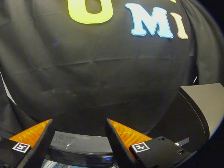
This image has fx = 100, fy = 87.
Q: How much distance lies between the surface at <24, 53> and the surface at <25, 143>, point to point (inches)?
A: ~23.3 inches.
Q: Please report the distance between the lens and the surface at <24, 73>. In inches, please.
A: ~17.0 inches.
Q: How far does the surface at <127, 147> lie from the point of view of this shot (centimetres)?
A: ~8.0 centimetres.
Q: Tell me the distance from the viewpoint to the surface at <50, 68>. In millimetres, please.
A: ~511 millimetres.
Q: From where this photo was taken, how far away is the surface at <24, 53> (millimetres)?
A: ~387 millimetres.
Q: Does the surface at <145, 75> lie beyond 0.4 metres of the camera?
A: Yes.
